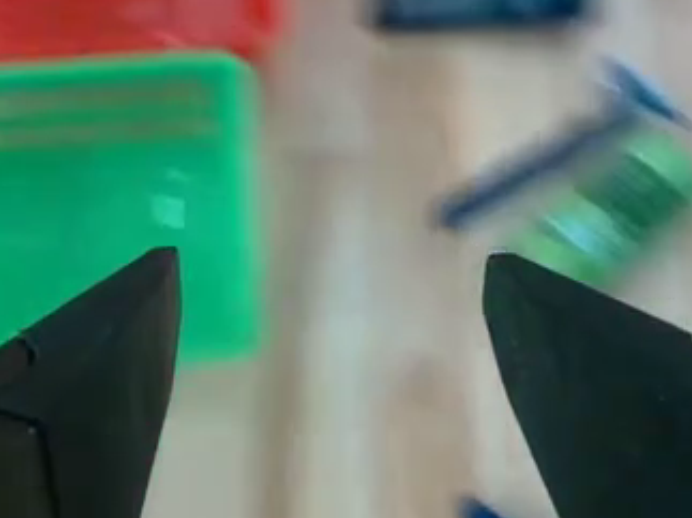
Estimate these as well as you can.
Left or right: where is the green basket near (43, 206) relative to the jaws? left
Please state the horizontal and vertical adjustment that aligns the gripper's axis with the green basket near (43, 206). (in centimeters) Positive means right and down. (-11.0, 6.7)
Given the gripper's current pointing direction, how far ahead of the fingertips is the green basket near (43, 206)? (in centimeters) 18.0
